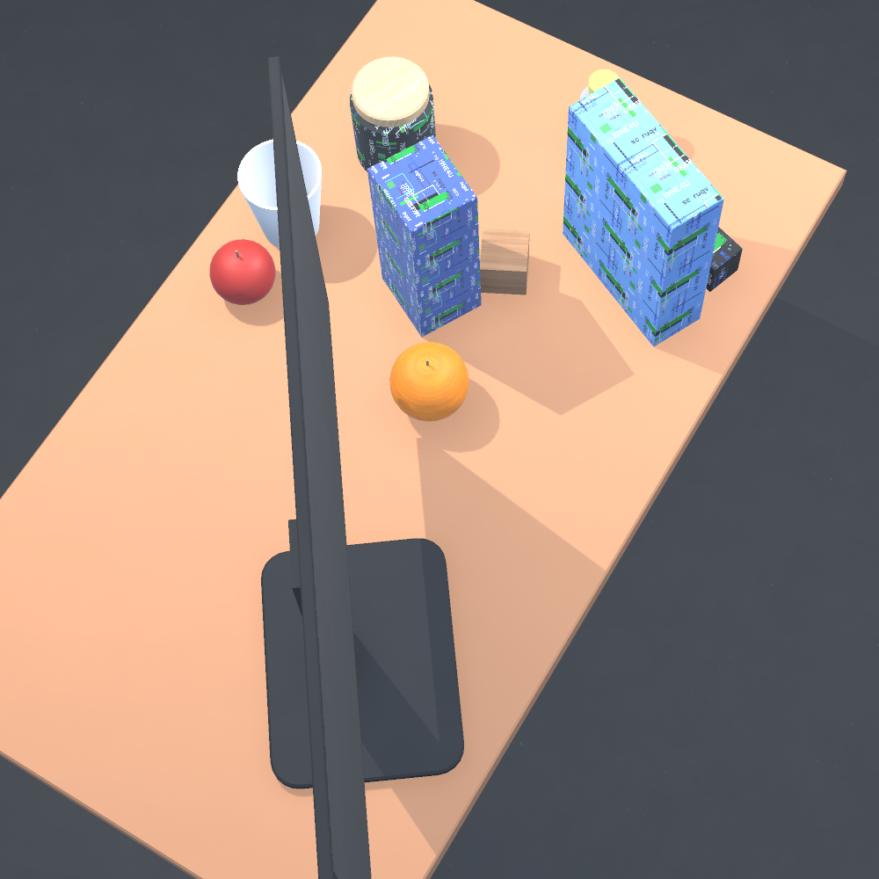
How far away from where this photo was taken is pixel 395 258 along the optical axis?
161.1 centimetres

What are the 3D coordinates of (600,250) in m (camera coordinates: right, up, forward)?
(0.155, 0.182, 1.650)

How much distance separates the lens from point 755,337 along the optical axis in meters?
2.488

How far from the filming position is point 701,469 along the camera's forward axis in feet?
7.890

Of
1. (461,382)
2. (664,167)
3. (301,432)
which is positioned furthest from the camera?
(461,382)

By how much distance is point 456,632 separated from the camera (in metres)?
1.553

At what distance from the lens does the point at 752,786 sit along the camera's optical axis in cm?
221.7

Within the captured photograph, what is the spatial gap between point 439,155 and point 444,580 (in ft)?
1.255

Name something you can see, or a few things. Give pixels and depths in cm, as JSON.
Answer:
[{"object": "monitor", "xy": [381, 588], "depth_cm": 156.3}, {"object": "box", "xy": [426, 235], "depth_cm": 152.1}]

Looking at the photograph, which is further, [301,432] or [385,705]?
[385,705]

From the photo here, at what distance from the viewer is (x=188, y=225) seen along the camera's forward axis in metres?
2.606

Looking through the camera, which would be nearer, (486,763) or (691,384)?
(486,763)

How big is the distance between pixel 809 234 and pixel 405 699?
0.624 metres

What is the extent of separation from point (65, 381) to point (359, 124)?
3.185 feet

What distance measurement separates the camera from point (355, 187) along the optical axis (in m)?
1.755

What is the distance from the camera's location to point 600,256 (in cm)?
165.9

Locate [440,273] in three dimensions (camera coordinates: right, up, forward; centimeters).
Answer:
(0.1, 15.3, 159.4)

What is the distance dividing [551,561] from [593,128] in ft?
1.284
